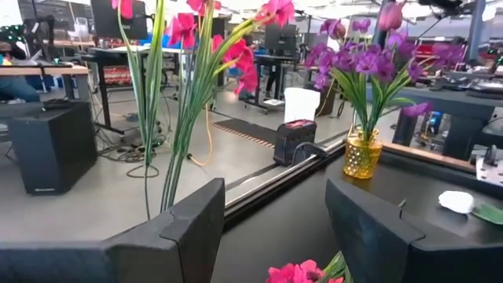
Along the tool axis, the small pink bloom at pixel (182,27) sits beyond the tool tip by 17.7 centimeters.
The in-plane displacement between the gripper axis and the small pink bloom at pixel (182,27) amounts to 8.1 centimeters to the left and 7.8 centimeters up.
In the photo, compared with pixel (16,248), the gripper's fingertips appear higher.
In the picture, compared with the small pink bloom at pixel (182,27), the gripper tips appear lower.
